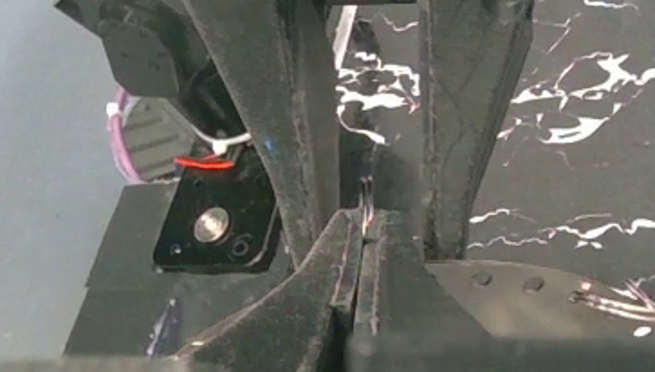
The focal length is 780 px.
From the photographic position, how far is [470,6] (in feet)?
0.425

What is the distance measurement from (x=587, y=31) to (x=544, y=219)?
0.356 feet

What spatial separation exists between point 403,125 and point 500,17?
10.76 inches

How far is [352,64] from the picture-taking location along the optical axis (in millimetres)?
444

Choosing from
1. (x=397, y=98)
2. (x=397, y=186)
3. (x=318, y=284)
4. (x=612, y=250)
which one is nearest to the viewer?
(x=318, y=284)

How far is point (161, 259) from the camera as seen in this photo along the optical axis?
0.424 m

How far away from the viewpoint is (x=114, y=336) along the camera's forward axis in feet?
1.358

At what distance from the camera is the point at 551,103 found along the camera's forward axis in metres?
0.370

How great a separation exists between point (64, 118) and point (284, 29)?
1.424 feet

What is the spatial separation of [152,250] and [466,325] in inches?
14.43

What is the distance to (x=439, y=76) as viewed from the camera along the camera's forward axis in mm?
139

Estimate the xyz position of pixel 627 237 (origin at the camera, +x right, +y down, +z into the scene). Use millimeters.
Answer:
(125, 22, 316)

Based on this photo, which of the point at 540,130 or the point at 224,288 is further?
the point at 224,288

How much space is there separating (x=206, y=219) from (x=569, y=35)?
0.211 meters

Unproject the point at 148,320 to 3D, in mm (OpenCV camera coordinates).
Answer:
(-89, 67, 410)

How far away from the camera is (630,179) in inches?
12.96

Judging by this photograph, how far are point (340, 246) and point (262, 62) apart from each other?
0.040 meters

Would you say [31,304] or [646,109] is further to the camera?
[31,304]

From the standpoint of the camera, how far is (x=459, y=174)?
5.92 inches

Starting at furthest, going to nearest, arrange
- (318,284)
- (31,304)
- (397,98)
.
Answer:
(31,304) → (397,98) → (318,284)

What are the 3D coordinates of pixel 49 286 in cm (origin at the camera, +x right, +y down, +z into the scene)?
(-15.3, 5.5, 45.7)

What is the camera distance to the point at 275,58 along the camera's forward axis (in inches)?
5.55

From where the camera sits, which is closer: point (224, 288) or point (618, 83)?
point (618, 83)
